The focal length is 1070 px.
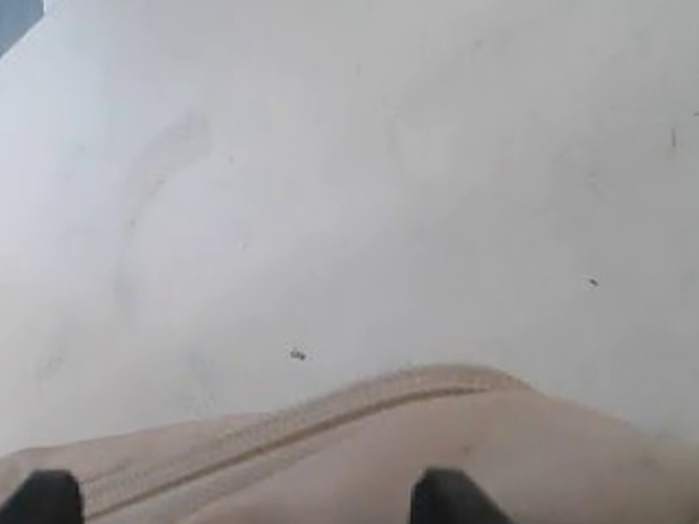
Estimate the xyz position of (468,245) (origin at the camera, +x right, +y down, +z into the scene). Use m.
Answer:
(0.039, -0.005, 0.360)

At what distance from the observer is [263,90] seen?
449 mm

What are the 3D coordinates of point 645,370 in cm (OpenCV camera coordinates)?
(8.1, 3.0, 30.9)

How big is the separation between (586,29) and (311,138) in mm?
115

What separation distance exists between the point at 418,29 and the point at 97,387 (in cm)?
20.7

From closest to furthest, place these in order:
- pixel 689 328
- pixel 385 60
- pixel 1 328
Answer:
pixel 689 328 < pixel 385 60 < pixel 1 328

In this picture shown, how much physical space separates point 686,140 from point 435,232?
8.5 cm

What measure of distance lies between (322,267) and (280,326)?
28 millimetres

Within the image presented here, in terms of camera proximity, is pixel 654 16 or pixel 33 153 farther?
pixel 33 153

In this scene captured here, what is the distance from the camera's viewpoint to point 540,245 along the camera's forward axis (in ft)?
1.123

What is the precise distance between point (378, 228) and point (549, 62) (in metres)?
0.080

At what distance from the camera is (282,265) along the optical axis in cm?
41.3

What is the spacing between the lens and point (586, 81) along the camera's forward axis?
13.76 inches

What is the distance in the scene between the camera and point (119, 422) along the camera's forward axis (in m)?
0.450

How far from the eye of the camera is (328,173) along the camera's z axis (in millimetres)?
411

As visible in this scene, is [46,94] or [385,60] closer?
[385,60]

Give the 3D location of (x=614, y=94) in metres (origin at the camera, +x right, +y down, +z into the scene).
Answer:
(0.080, -0.051, 0.341)

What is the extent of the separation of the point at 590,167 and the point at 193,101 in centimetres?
20.3

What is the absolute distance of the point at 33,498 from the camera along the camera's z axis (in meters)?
0.108

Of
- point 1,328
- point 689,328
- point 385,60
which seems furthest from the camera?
point 1,328

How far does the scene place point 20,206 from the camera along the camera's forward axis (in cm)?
55.5

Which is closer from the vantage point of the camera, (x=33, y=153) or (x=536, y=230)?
(x=536, y=230)

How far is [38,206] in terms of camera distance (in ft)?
1.782
